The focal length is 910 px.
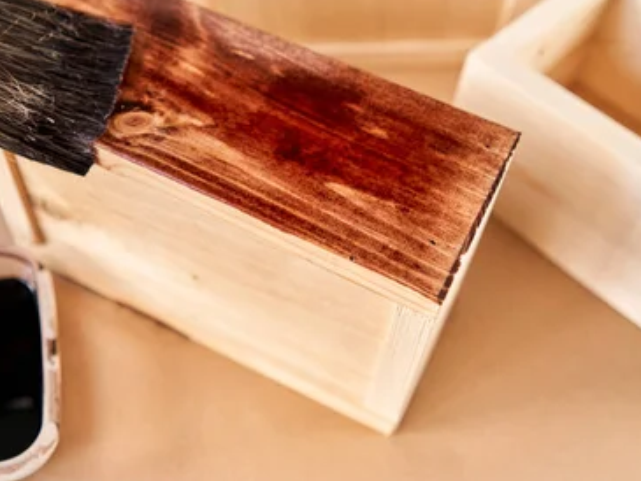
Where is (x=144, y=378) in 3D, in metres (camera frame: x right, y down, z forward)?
(-0.12, 0.09, 0.60)

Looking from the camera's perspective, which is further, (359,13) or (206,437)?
(359,13)

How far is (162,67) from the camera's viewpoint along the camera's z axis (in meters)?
0.51

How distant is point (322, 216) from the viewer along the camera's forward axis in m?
0.45

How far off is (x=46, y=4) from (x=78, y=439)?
0.27 meters

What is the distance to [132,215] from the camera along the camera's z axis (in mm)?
520

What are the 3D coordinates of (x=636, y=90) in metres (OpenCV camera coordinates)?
(0.23, -0.11, 0.68)

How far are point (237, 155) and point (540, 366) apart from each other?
272 millimetres

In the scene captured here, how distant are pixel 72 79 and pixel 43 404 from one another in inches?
8.3

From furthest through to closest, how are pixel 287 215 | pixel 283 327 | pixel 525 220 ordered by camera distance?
1. pixel 525 220
2. pixel 283 327
3. pixel 287 215

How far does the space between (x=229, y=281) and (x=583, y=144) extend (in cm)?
23

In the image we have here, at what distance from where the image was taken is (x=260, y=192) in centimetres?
46

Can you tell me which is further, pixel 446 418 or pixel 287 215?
pixel 446 418

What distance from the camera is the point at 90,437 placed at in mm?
568

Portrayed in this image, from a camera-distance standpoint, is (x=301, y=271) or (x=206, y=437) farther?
(x=206, y=437)

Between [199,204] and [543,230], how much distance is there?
284 millimetres

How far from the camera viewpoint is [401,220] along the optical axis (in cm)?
45

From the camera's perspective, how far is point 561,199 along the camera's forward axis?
0.60m

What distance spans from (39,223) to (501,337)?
1.05ft

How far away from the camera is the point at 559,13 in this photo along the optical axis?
598 millimetres

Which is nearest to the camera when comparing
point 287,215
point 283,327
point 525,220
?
point 287,215

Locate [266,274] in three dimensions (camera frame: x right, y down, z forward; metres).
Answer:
(-0.03, 0.02, 0.50)

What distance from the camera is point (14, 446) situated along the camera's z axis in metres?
0.56
